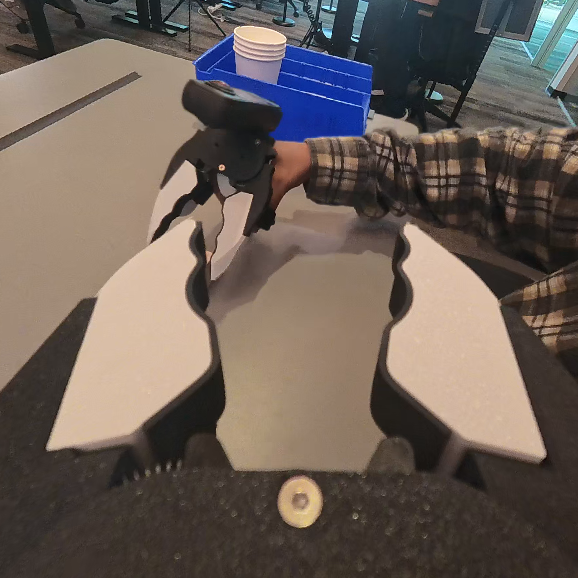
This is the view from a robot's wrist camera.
<question>Compute the depth of the point at column 469, row 461 in camera coordinates. Report lengths in millimetres. Format: JSON</question>
<answer>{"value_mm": 63}</answer>
<question>The point at column 260, row 325 — depth (millimetres)? Format: JSON</question>
<answer>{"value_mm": 386}</answer>
<question>Taking depth into account, what's the distance between the point at column 156, row 13 and the point at column 260, row 325 (millimetres)? Format: JSON</question>
<answer>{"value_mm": 3648}</answer>
